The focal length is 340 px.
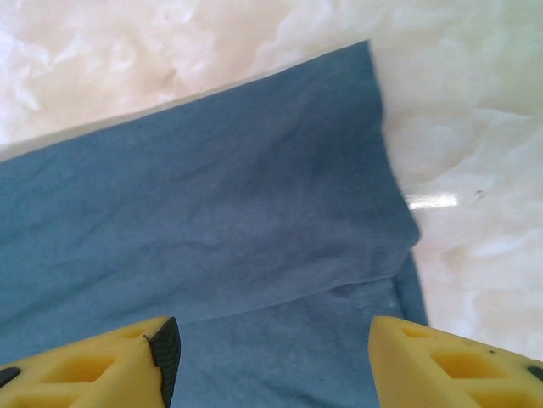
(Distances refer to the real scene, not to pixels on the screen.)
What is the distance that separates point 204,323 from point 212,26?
0.506ft

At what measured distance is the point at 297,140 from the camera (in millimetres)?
164

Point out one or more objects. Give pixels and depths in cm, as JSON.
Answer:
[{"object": "shirt", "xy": [213, 196], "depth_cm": 17.3}]

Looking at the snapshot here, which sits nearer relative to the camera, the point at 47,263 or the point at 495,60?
the point at 495,60

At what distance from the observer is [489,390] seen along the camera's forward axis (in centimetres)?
5.7

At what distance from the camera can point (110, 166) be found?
18.2cm

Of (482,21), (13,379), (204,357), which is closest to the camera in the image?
(13,379)

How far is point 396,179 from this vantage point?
0.517 feet

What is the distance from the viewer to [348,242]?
163 millimetres

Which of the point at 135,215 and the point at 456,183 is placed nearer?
the point at 456,183

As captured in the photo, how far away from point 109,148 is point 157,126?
0.030 meters

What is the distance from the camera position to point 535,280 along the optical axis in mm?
150

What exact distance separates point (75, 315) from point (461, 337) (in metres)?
0.197

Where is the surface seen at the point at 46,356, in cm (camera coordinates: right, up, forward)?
(-4.7, -3.1, 6.9)

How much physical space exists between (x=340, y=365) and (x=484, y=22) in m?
0.174

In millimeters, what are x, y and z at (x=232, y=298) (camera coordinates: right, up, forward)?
(-20, -48, 175)

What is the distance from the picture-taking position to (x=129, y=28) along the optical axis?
0.176 metres

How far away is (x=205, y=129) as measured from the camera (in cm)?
17.2
